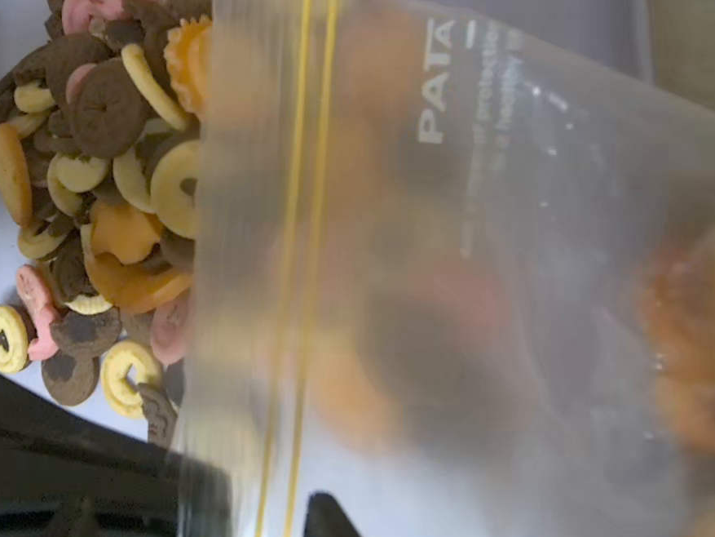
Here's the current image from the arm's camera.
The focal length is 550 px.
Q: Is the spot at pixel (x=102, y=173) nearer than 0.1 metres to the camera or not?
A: no
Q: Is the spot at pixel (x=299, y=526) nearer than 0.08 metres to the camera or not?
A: no
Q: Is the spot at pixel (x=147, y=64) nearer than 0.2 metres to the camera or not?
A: yes
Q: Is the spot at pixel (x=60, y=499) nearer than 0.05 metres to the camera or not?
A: no
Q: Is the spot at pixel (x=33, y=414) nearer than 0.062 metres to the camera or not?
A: no
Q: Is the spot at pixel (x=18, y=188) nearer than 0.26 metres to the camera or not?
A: yes
